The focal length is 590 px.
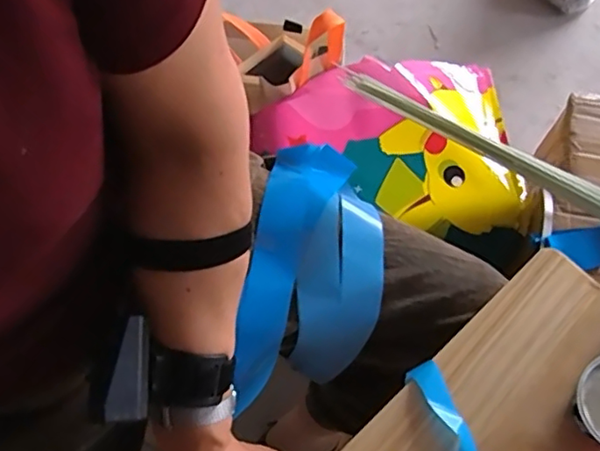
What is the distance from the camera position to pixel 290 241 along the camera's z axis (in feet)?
1.79

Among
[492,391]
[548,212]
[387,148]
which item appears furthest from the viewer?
[387,148]

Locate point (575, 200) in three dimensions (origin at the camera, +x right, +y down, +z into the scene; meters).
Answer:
(0.376, -0.033, 0.792)

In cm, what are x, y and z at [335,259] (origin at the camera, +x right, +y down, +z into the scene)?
(3.3, 3.1, 53.4)

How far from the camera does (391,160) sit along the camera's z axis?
90.5 cm

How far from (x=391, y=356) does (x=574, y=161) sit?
1.551 ft

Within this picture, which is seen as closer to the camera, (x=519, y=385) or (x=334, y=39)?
(x=519, y=385)

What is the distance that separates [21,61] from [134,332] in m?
0.21

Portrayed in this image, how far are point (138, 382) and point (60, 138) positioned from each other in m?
0.19

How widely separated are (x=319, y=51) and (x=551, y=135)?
38.2 cm

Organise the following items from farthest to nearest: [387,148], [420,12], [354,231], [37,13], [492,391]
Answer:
[420,12], [387,148], [354,231], [492,391], [37,13]

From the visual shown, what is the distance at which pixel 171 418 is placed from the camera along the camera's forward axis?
411 millimetres

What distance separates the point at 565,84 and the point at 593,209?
27.62 inches

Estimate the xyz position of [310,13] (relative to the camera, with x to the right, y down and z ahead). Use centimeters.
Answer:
(2.8, -52.3, 149.6)

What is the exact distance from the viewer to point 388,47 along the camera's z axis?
1385 mm

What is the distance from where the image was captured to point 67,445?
0.46 metres

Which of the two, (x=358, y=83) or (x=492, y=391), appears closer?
(x=492, y=391)

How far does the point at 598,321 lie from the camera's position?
20.59 inches

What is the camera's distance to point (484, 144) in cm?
79.9

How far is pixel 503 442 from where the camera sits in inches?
18.74

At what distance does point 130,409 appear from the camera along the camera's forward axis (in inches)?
14.98

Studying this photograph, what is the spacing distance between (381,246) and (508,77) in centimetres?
96.8

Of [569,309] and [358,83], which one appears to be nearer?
[569,309]
